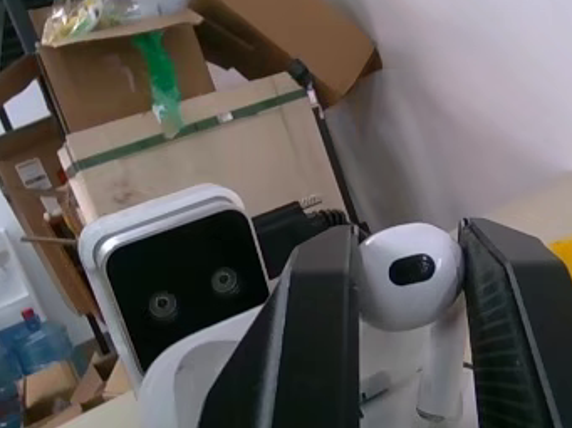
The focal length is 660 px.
Estimate the true distance between the earbuds at column 406, row 272 and the spot at pixel column 294, row 54. [meters]
1.03 m.
The spot at pixel column 244, row 106 and the earbuds at column 406, row 272: which is further from the camera?
The spot at pixel column 244, row 106.
Quick one: depth of the spot at pixel column 146, row 420 in meters?
0.13 m.
What's the distance between the spot at pixel column 309, row 220 and the spot at pixel column 151, row 94 in meters?
0.87 m.
For this image, is the camera closer to the spot at pixel column 294, row 54 or not, when compared with the spot at pixel column 148, row 294? Answer yes or no.
No.
